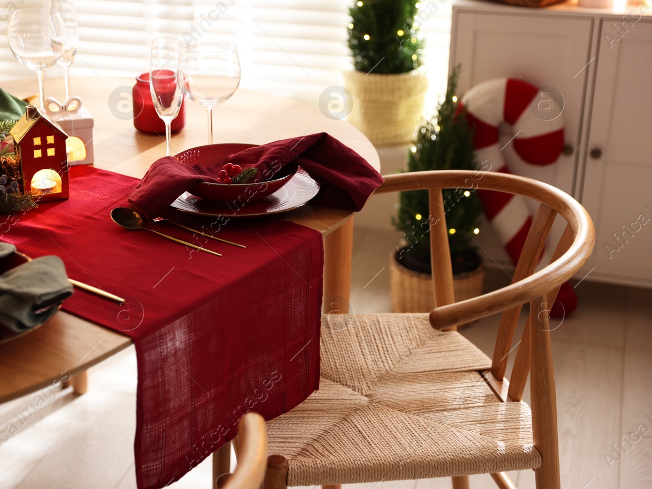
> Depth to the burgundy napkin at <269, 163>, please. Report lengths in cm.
186.1
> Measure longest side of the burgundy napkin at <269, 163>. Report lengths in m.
0.365
